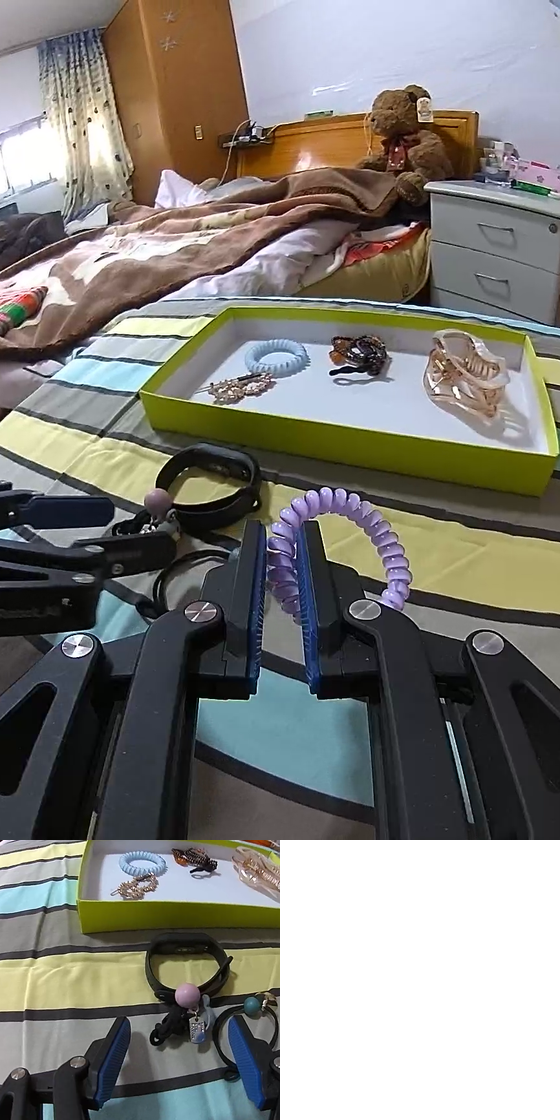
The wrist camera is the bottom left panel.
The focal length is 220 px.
1. Depth check: is the teal ball seen at 251,1004 in front of the gold hair clip seen at 137,887 from the camera's point of view? Return JSON.
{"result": true}
2. Given the brown-black scrunchie seen at 195,858 and the black wristband seen at 187,965, return the one farther from the camera. Return JSON.
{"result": "brown-black scrunchie"}
3. What's the depth of the striped cloth seen at 42,976 in this frame? Report lengths in millimetres. Return JSON.
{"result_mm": 148}
4. Estimate, in the real 3D scene, the distance from the gold hair clip seen at 137,887 to the striped cloth seen at 42,976. Report lengths in millimetres. Return JSON.
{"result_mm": 126}
5. Which of the pink ball seen at 187,995 and the lime-green tray seen at 199,914 is at the greater distance from the camera? Return JSON.
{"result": "lime-green tray"}
6. Depth-wise, the spot at 142,927 or the spot at 236,850: which comes first? Return JSON.
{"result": "spot at 142,927"}
7. Checking: how far is the spot at 240,954 from my camera right now? Report lengths in millimetres. Return JSON.
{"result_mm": 172}
8. What depth would a depth sensor at the camera report for the spot at 214,945? Report lengths in millimetres. Return JSON.
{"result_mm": 156}
